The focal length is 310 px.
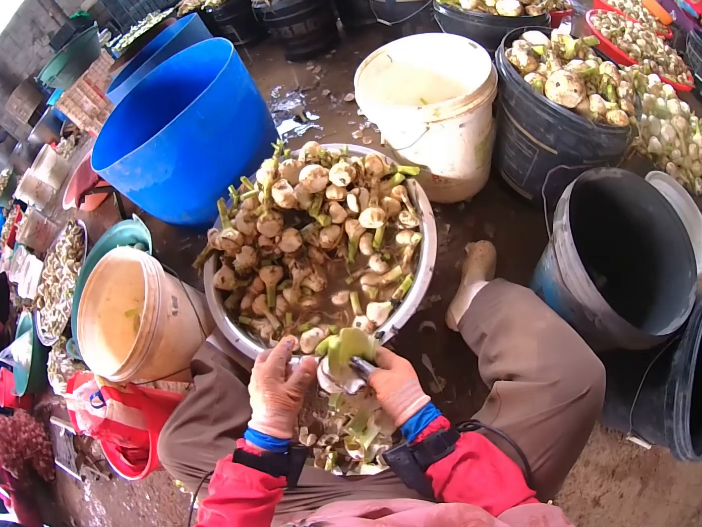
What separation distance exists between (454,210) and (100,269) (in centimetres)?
97.0

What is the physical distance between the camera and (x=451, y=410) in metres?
0.603

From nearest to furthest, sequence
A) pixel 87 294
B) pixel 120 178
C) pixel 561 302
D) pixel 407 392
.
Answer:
pixel 407 392 → pixel 561 302 → pixel 87 294 → pixel 120 178

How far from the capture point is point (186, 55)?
83.7 cm

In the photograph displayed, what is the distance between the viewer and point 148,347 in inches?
19.28

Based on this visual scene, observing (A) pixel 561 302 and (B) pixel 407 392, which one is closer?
(B) pixel 407 392

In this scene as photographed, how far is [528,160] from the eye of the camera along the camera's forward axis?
627 mm

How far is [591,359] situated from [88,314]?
100.9 centimetres

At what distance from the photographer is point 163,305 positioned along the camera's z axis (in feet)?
1.767

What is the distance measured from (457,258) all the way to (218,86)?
763 millimetres

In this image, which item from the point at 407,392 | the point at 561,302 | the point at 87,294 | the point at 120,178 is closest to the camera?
the point at 407,392

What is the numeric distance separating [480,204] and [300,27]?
1.124m

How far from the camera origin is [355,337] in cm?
42.6

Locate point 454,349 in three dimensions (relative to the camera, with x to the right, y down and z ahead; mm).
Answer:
(253, 209, 708)

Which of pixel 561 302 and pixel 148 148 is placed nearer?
pixel 561 302

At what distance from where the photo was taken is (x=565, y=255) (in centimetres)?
39.4

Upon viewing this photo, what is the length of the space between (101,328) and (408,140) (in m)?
0.902

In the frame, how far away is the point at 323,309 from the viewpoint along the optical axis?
2.155ft

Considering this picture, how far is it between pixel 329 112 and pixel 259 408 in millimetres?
1077

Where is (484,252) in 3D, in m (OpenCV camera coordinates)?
(0.323, -0.025, 0.703)

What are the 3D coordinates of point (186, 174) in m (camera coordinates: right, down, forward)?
(-0.436, -0.235, 0.717)

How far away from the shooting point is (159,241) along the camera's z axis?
43.08 inches
